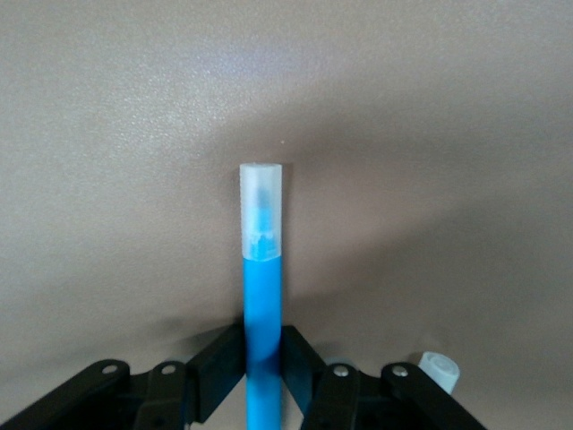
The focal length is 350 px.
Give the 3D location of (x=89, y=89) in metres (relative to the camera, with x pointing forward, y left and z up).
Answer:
(0.129, 0.075, 0.048)

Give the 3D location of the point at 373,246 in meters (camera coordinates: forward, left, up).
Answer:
(0.141, -0.035, -0.012)

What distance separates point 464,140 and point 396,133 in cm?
2.6

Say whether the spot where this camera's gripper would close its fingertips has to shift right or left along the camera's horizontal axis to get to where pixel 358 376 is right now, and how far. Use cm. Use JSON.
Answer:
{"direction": "right", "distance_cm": 3.2}

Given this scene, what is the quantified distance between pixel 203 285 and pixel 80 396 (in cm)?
6.0

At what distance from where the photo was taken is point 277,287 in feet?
0.441

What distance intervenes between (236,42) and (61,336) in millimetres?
147

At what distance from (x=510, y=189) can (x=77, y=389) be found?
0.163m

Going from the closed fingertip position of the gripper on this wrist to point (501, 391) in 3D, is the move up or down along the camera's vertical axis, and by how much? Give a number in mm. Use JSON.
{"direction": "down", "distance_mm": 20}

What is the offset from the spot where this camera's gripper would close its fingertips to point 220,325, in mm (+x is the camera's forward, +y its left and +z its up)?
(-12, 19, 12)

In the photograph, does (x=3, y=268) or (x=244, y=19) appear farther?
(x=3, y=268)

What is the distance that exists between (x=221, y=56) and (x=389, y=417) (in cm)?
12.9

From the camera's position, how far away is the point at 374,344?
0.499ft

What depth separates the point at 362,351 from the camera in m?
0.153

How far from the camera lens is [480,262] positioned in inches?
5.60

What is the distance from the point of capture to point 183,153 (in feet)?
0.440

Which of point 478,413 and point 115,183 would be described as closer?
point 115,183

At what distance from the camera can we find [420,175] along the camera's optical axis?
0.440ft

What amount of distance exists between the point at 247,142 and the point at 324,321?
82mm

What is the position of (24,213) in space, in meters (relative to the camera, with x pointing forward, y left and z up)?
(0.141, 0.109, 0.001)

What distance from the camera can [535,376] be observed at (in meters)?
0.154

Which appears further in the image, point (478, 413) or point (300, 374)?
point (478, 413)

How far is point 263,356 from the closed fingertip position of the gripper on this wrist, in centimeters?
2.7

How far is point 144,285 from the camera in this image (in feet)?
0.484

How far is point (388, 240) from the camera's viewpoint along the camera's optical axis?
0.141 metres
